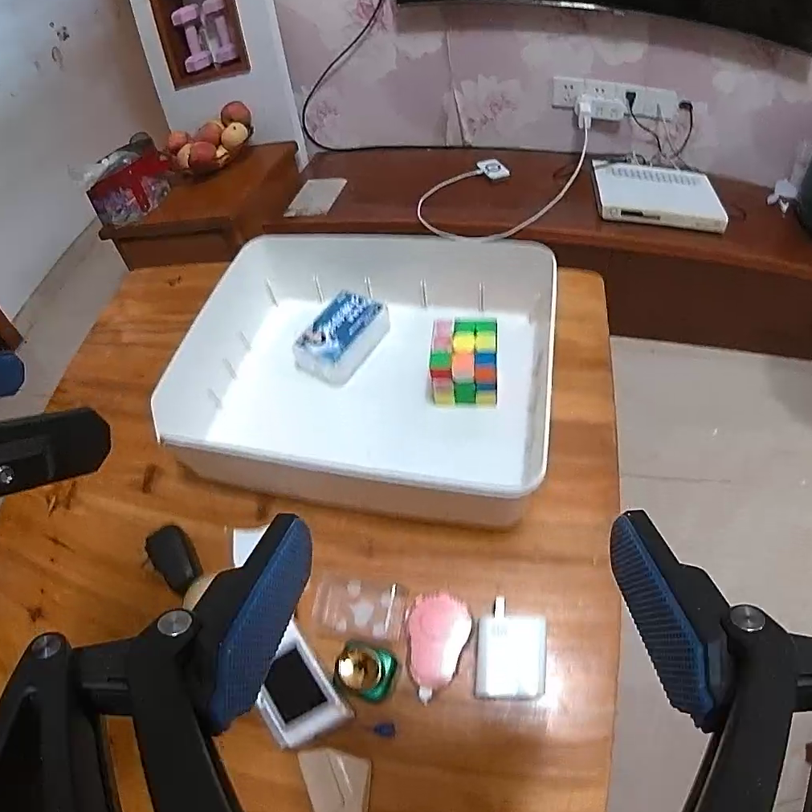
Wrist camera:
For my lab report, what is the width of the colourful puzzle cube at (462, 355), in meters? Probably around 0.052 m.
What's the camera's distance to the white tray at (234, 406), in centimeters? Around 43.3 cm.
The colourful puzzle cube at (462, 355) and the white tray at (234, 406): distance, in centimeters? I get 22.3 cm.
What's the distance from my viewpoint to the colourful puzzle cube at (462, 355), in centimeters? That's 38.8 cm.
